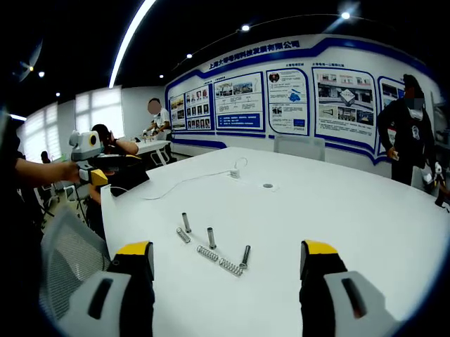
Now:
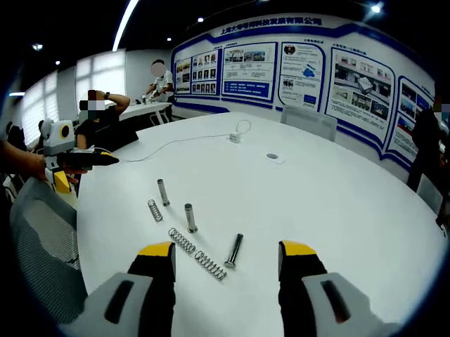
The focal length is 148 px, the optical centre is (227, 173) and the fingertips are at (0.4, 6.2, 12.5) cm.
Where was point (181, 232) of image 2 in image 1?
[206, 248]
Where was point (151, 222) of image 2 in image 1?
[180, 244]
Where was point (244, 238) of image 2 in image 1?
[251, 249]
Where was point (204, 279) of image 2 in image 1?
[227, 277]
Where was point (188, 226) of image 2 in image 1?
[210, 244]
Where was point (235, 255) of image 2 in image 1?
[247, 259]
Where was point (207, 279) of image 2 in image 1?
[229, 277]
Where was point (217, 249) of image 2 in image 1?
[232, 257]
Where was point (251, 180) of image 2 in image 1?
[253, 208]
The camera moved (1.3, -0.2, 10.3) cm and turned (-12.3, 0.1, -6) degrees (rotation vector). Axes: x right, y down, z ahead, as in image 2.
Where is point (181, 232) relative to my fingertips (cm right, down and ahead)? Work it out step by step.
In image 1: (206, 248)
Lens distortion: too large to triangulate
Depth by eye ≈ 22.8 cm
Right of the camera ≈ -7.7 cm
Down from the camera ≈ 10.0 cm
Offset = (right, down, depth) - fingertips = (-7.7, 10.0, 22.8) - (0.4, 6.2, 12.5) = (-8.1, 3.8, 10.3) cm
Is that point where the fingertips would close? no
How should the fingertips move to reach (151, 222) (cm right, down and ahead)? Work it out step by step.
In image 1: (180, 244)
Lens distortion: too large to triangulate
Depth by eye ≈ 23.7 cm
Right of the camera ≈ -13.9 cm
Down from the camera ≈ 8.9 cm
Offset = (right, down, depth) - fingertips = (-13.9, 8.9, 23.7) - (0.4, 6.2, 12.5) = (-14.3, 2.7, 11.2) cm
Is that point where the fingertips would close? no
